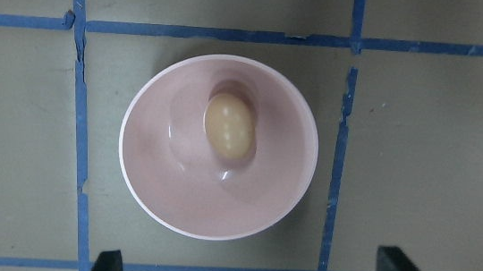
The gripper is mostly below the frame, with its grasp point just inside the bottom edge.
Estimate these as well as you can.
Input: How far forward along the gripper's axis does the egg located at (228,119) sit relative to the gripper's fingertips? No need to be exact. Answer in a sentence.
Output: The along-axis distance from the fingertips to the egg located at (228,119) works out to 18 cm.
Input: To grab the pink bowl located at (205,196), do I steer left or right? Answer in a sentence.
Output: Aligning the TCP with the pink bowl located at (205,196) requires a shift to the left.
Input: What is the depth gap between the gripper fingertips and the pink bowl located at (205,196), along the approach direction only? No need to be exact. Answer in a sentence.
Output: Looking down the gripper's axis, the fingertips are behind the pink bowl located at (205,196) by 20 cm.
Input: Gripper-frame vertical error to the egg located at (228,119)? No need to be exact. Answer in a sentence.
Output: For the arm to point straight at the egg located at (228,119), its up/down shift in the end effector's frame is 3 cm up.
